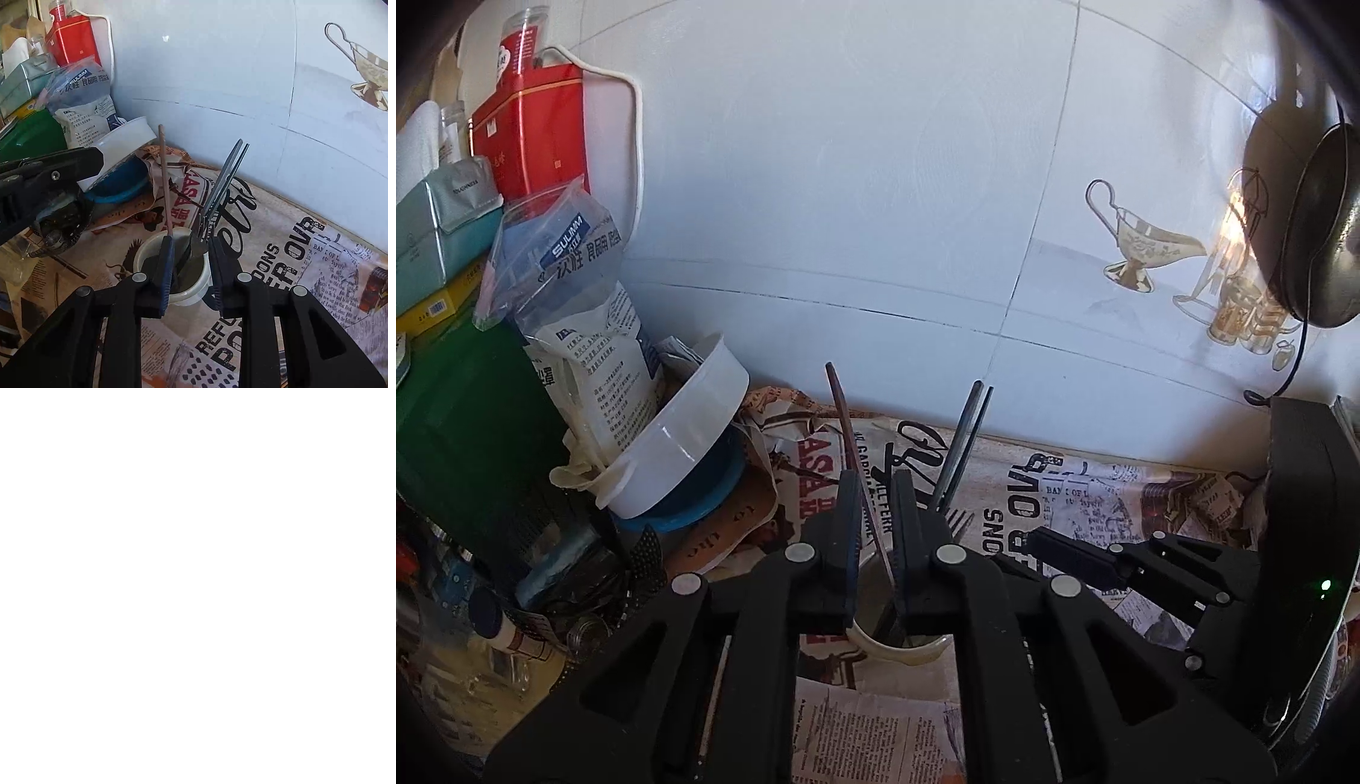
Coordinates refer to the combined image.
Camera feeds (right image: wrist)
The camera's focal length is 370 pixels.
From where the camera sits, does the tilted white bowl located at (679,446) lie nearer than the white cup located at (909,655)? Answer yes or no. no
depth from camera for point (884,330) around 33.3 cm
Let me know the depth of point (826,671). around 24.3 cm
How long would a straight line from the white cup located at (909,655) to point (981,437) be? around 23.1 cm
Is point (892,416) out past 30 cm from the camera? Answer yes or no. yes
